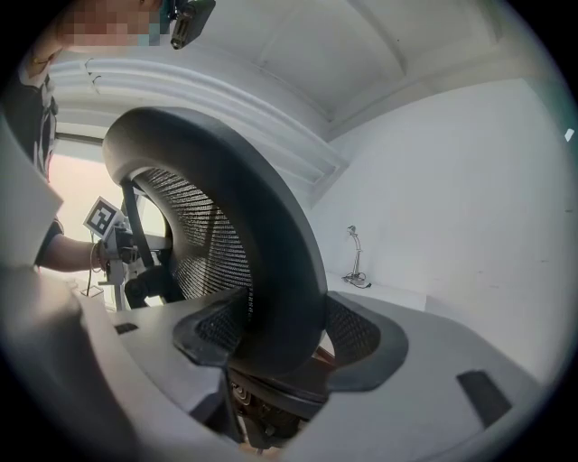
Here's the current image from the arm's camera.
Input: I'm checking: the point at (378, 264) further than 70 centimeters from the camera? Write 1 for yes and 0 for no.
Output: 1
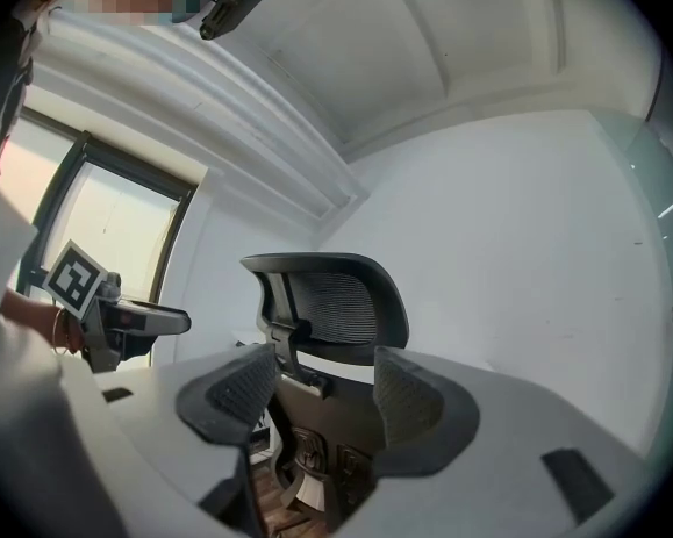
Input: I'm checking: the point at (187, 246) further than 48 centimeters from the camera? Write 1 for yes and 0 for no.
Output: 1
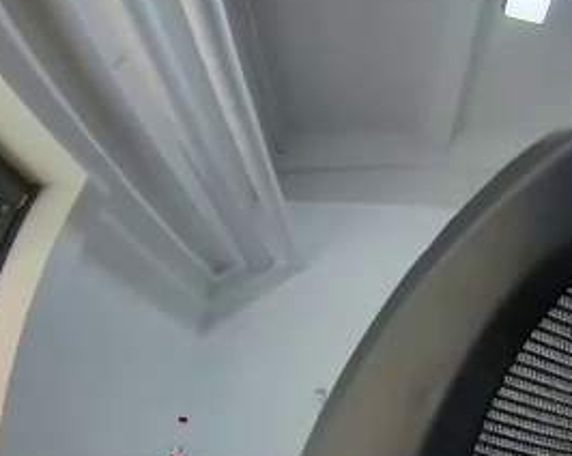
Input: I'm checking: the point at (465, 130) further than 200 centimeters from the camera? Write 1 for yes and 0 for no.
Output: 1
